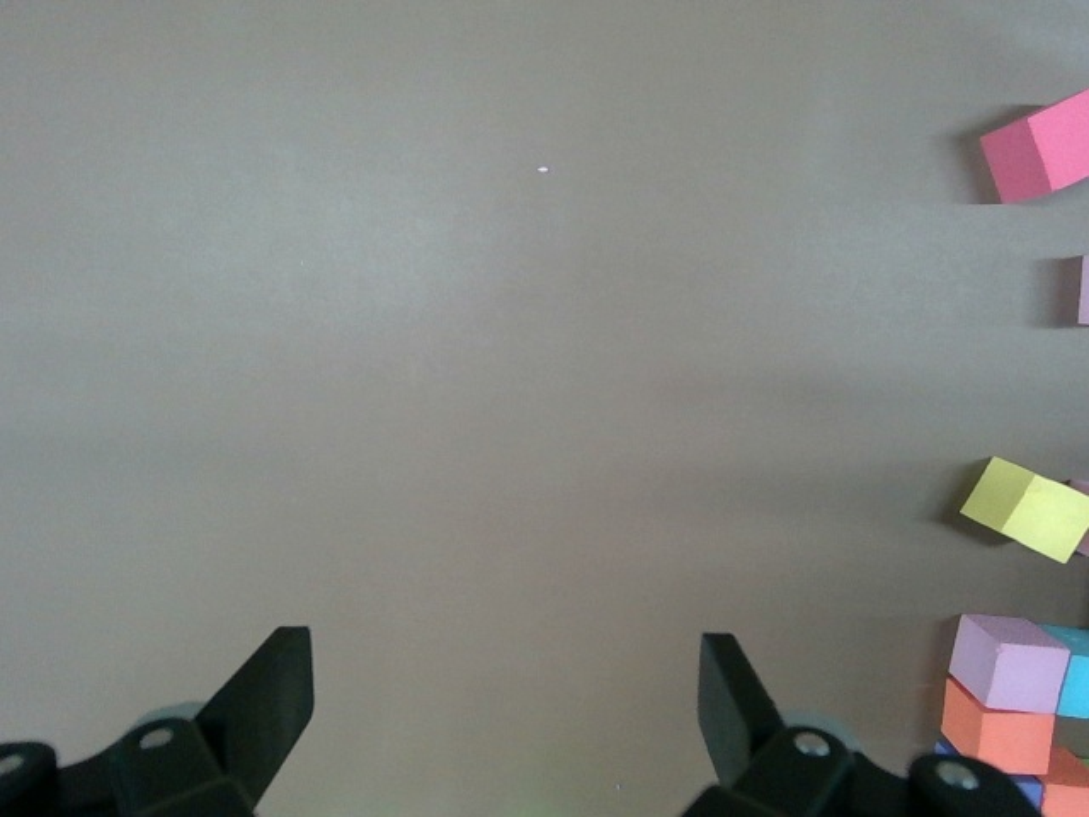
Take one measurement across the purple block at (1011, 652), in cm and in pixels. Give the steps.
Real span ≈ 8.7 cm
Endpoints: (999, 708), (1019, 618)
Apparent span = √((1019 − 999)² + (708 − 618)²) = 92 px
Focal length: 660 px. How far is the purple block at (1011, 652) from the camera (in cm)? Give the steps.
Distance = focal length × real span / apparent span = 660 × 8.7 / 92 = 62.4 cm
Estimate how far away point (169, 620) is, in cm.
67.2
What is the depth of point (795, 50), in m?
0.553
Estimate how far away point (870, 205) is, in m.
0.571
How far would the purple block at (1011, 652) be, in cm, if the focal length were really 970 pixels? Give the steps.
Distance = focal length × real span / apparent span = 970 × 8.7 / 92 = 91.7 cm
